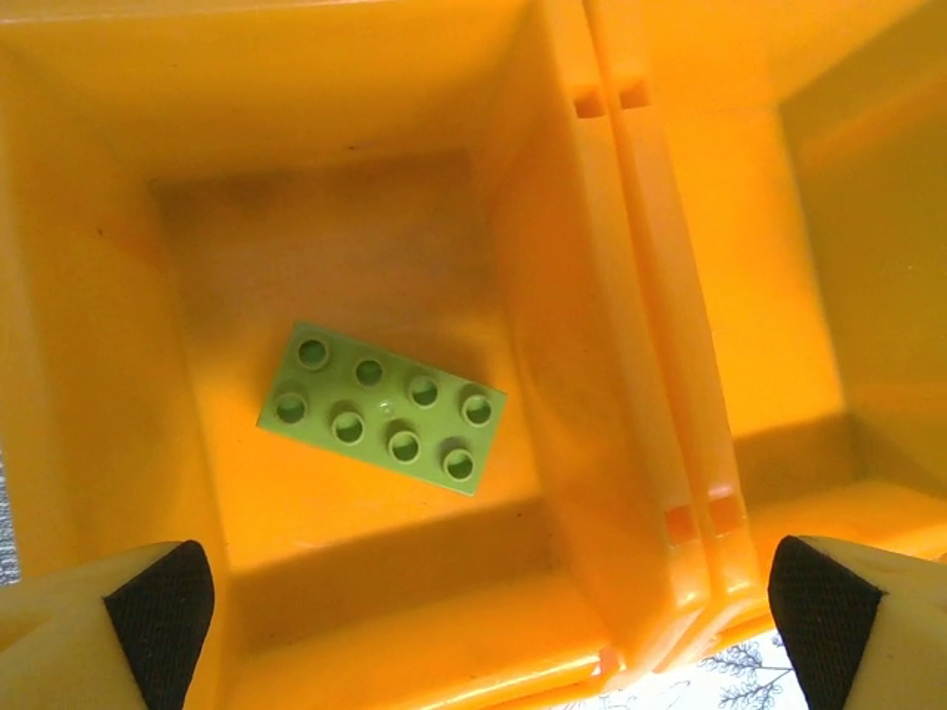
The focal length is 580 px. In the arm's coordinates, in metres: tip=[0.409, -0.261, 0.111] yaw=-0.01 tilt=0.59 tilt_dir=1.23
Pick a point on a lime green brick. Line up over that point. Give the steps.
Lime green brick: pixel (349, 398)
Going straight down, the gripper lands at: (425, 495)
Error right in the picture: about -0.023 m
Error up in the picture: about 0.030 m
Picture right, in the arm's axes = (cos(yaw), sin(yaw)) = (cos(-0.01), sin(-0.01)) = (1.000, -0.010)
Picture up, in the arm's axes = (-sin(yaw), cos(yaw)) = (0.010, 1.000)
Move = error right * picture right + error up * picture up = -0.023 * (1.000, -0.010) + 0.030 * (0.010, 1.000) = (-0.023, 0.030) m
Goal = tip + move = (0.409, -0.261) + (-0.023, 0.030) = (0.386, -0.231) m
Length of the move = sqrt((-0.023)^2 + 0.030^2) = 0.038 m
Lined up before moving (within 0.02 m)? 0.038 >= 0.02, so no
